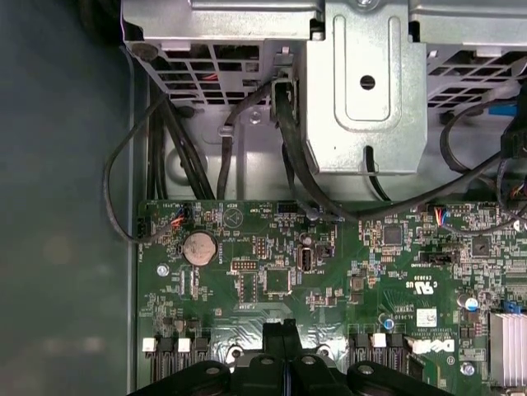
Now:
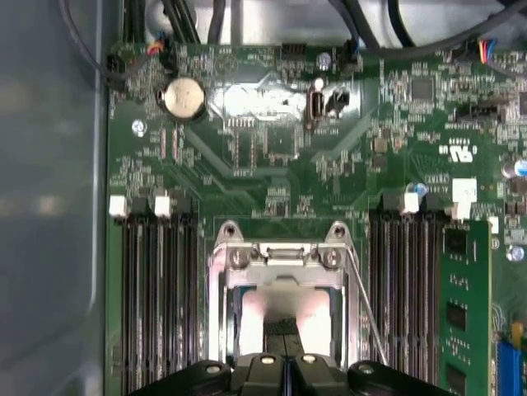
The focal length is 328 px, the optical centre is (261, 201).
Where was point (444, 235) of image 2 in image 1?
[408, 360]
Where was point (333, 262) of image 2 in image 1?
hidden
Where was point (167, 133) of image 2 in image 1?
[185, 274]
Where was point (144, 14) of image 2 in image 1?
[164, 163]
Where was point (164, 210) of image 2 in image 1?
[185, 349]
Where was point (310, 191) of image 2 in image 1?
[301, 321]
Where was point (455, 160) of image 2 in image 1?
[419, 293]
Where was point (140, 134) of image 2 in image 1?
[163, 275]
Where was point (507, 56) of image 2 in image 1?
[462, 206]
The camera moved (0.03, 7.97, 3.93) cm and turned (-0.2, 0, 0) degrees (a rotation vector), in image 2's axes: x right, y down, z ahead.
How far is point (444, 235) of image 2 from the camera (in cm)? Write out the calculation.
Same point in image 1: (408, 360)
Lens distortion: small
Without the rotation = (408, 360) rotated by (0.2, 0, 0) degrees = (408, 359)
Shift in y = 359 - 235 = 124 px
Pixels from centre = 359 - 201 = 158 px
Depth = (focal length * move down - pixels from centre * move ahead) / shift = (328 * 7.97 - 158 * 3.93) / 124 = (2614.16 - 620.94) / 124 = 1993.22 / 124 = 16.1 cm
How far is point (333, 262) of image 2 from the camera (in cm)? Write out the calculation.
Same point in image 1: hidden, so can't triangulate
Depth ~ 16.1 cm
